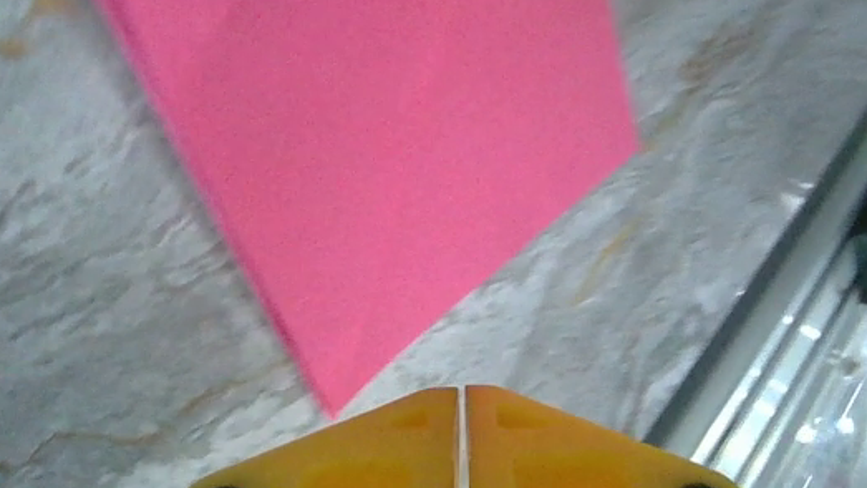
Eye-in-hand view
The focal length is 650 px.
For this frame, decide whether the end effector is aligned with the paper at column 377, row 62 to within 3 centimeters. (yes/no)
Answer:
no
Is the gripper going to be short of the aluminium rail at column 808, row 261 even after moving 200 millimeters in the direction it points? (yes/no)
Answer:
no
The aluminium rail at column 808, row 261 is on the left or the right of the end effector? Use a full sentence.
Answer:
Horizontally, the aluminium rail at column 808, row 261 is offset from the gripper to the right.
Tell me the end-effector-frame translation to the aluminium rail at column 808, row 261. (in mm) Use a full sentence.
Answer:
The TCP reaches the aluminium rail at column 808, row 261 after a tool-frame translation of 136 millimeters to the right, 66 millimeters down and 146 millimeters forward.
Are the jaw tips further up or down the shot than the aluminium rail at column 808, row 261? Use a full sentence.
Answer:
The jaw tips are further down in the shot.
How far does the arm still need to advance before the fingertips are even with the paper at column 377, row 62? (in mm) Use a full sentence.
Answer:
Ignoring sideways offset, the paper at column 377, row 62 is ahead of the fingertips along the gripper's pointing direction by 36 millimeters.
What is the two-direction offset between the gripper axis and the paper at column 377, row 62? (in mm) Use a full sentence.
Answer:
To line the gripper up with the paper at column 377, row 62 in its own frame, it should move 14 millimeters to the left and 43 millimeters up.
